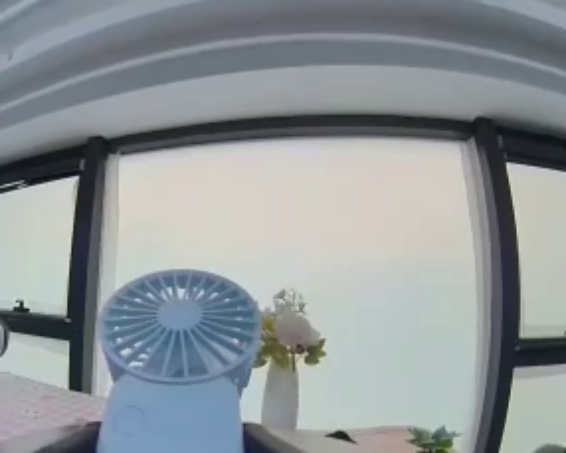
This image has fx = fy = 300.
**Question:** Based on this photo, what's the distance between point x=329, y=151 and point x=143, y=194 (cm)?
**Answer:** 83.0 centimetres.

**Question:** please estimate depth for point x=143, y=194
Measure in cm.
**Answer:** 126.3 centimetres.

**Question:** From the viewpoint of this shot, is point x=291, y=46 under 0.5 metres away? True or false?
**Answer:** False.

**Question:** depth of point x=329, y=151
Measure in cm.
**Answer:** 131.2 centimetres.

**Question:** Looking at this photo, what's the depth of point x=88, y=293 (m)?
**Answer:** 1.055 metres.

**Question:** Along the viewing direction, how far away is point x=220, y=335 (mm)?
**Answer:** 117 millimetres.

